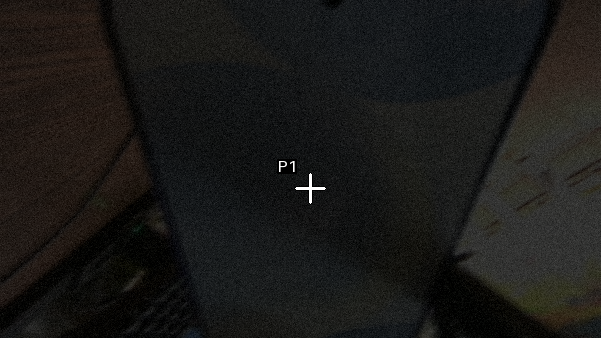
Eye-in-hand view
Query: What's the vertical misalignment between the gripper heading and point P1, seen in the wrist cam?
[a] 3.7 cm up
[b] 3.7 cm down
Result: [a]
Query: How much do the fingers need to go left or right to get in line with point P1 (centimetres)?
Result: 0.3 cm to the right
